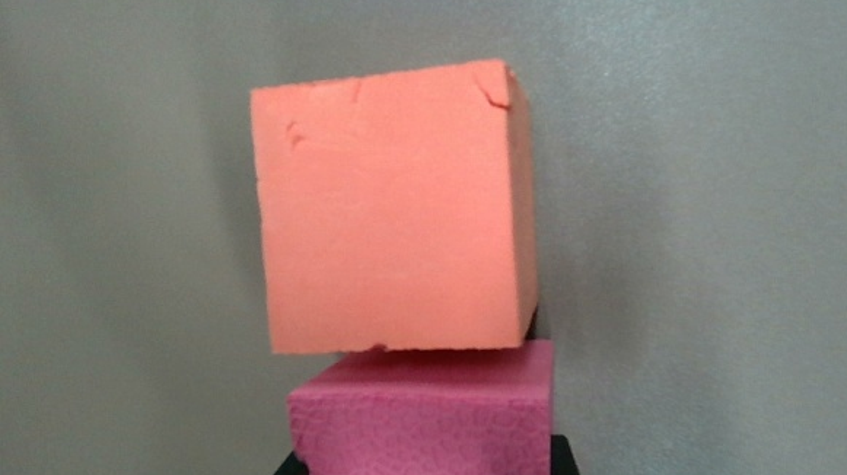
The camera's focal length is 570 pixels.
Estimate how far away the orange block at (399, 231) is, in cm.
12.6
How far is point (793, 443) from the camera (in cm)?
17.1
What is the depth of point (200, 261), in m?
0.201
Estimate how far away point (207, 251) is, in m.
0.200
